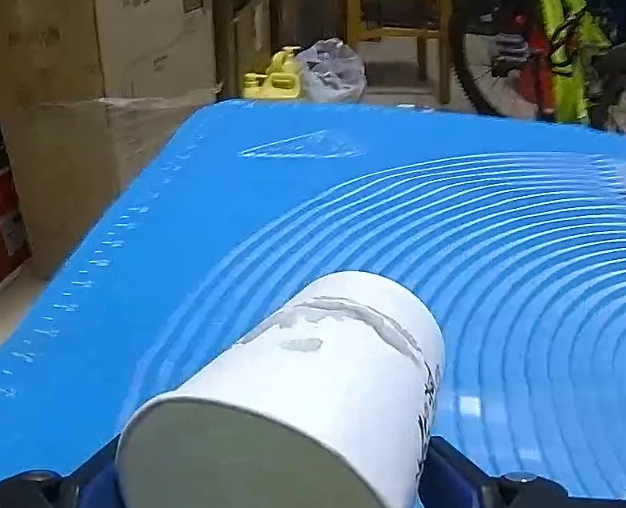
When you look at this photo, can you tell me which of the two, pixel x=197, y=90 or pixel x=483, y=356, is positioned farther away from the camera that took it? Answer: It's pixel x=197, y=90.
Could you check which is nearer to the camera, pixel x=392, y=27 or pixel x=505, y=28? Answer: Pixel x=505, y=28 sits closer.
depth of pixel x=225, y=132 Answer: Around 18.1 inches.
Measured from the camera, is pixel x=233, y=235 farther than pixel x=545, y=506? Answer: yes
